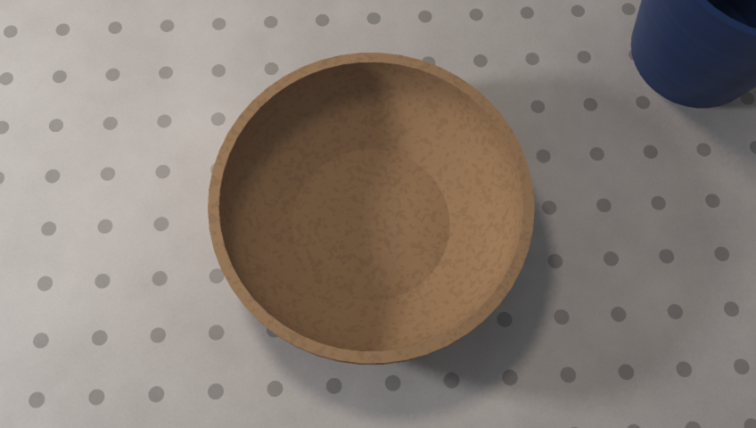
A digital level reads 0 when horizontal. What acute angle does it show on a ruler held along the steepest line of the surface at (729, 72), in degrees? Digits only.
81
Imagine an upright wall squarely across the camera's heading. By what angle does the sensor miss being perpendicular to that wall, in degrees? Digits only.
17
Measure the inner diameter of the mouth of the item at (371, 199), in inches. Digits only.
5.0
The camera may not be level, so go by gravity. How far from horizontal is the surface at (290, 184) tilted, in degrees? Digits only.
26
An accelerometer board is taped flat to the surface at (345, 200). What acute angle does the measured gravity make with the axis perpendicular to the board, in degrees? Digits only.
0
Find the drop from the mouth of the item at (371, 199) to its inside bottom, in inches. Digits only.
1.4
